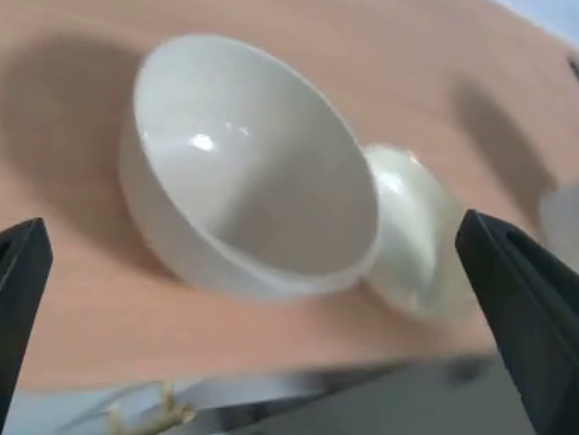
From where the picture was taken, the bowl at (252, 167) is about 36.4 centimetres away.
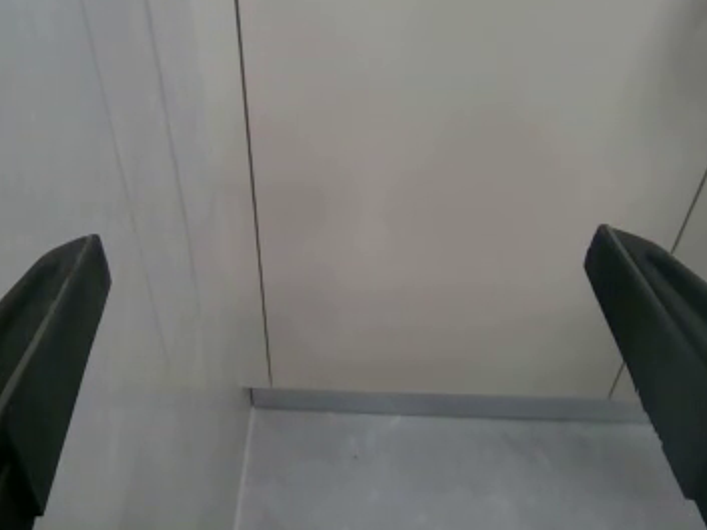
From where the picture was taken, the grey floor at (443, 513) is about 78.8 centimetres away.
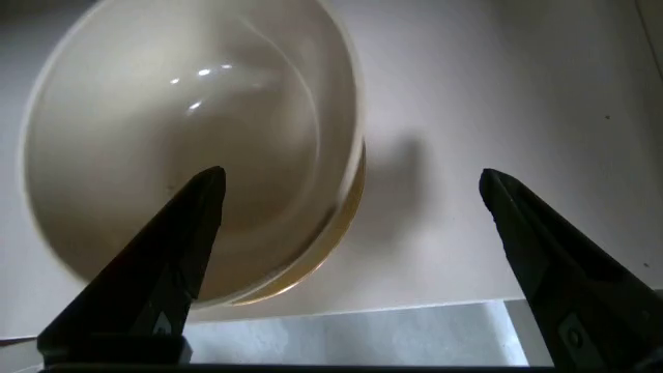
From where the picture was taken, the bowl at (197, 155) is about 18.5 centimetres away.
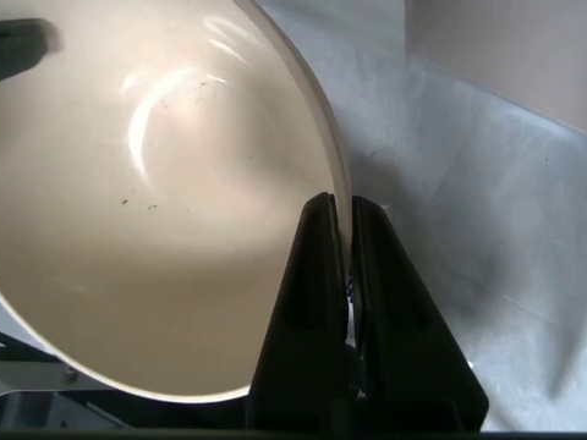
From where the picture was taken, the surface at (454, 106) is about 61.2 centimetres away.
